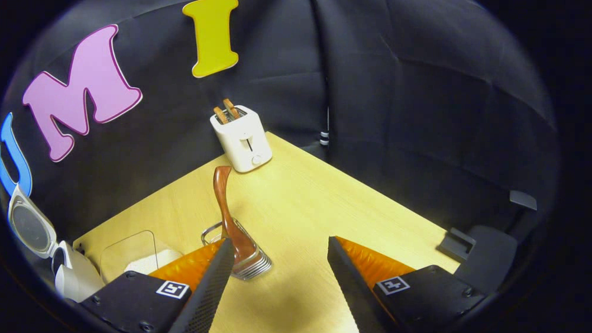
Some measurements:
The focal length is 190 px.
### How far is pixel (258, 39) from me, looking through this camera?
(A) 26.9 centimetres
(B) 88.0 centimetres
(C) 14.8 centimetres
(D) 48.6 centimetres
(D)

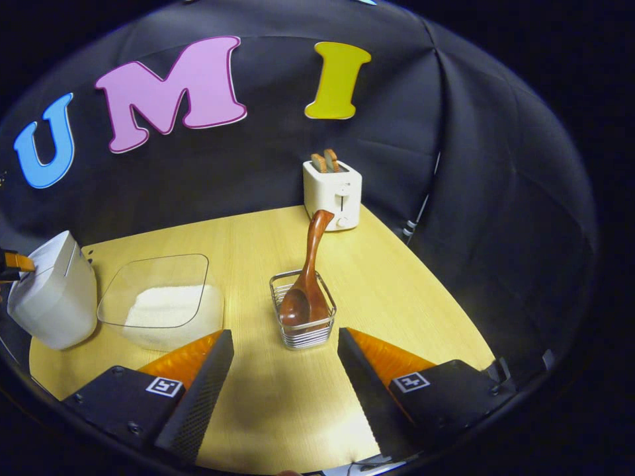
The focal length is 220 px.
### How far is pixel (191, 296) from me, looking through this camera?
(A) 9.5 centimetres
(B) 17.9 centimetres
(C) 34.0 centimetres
(C)

